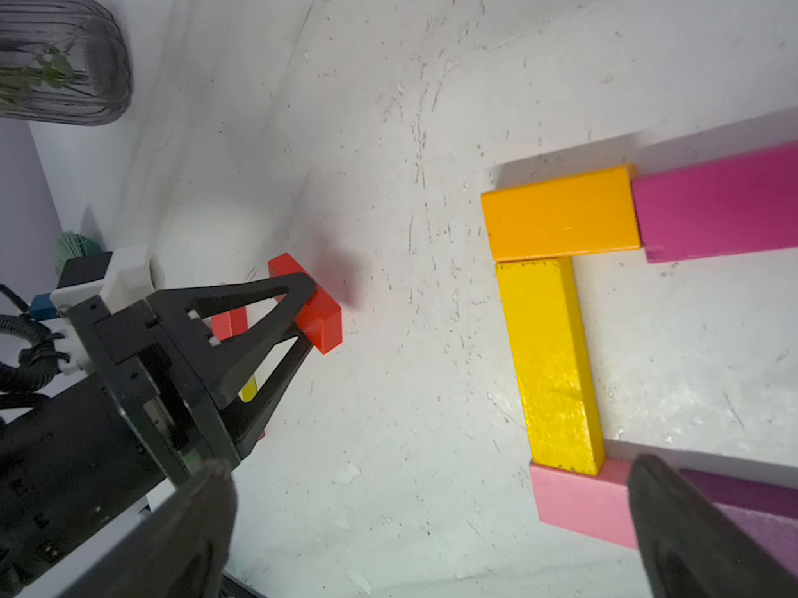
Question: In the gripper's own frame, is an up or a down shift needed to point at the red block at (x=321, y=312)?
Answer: down

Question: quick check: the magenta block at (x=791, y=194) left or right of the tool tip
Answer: right

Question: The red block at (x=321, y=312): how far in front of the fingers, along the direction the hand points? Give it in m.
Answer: 0.144

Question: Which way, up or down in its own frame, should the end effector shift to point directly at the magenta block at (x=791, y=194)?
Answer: up

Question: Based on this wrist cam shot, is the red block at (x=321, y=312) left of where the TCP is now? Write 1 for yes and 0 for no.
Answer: 1

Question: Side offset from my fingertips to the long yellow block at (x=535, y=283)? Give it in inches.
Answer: right by 1.7

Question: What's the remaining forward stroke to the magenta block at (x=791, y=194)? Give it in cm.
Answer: 5.8

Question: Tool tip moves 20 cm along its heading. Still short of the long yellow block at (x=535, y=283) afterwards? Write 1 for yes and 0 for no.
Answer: 0

